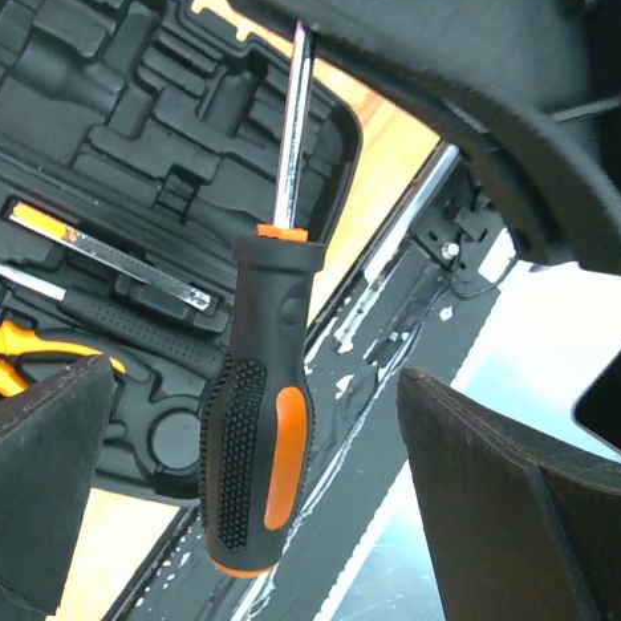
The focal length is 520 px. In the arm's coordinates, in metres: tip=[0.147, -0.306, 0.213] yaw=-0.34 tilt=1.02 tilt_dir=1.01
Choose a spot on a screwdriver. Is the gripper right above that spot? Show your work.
Screwdriver: pixel (256, 408)
Where the gripper would land: (252, 371)
Gap right in the image: about -0.005 m
Gap up in the image: about -0.009 m
Image right, in the arm's axes = (cos(yaw), sin(yaw)) = (cos(-0.34), sin(-0.34)) = (0.943, -0.333)
Image up, in the arm's axes = (-sin(yaw), cos(yaw)) = (0.333, 0.943)
Move = gap right * image right + gap up * image up = -0.005 * (0.943, -0.333) + (-0.009) * (0.333, 0.943) = (-0.008, -0.007) m
Target = tip + move = (0.147, -0.306) + (-0.008, -0.007) = (0.139, -0.313) m
Length of the move = sqrt((-0.008)^2 + (-0.007)^2) = 0.011 m
Lined up (within 0.02 m)? 0.011 < 0.02, so yes
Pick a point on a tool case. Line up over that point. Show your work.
Tool case: pixel (112, 109)
Where the gripper would land: (252, 371)
Gap right in the image: about -0.035 m
Gap up in the image: about 0.159 m
Image right, in the arm's axes = (cos(yaw), sin(yaw)) = (cos(-0.34), sin(-0.34)) = (0.943, -0.333)
Image up, in the arm's axes = (-sin(yaw), cos(yaw)) = (0.333, 0.943)
Move = gap right * image right + gap up * image up = -0.035 * (0.943, -0.333) + 0.159 * (0.333, 0.943) = (0.020, 0.162) m
Target = tip + move = (0.147, -0.306) + (0.020, 0.162) = (0.167, -0.144) m
Length of the move = sqrt(0.020^2 + 0.162^2) = 0.163 m
Lined up before the move (within 0.02 m)? 0.163 >= 0.02, so no
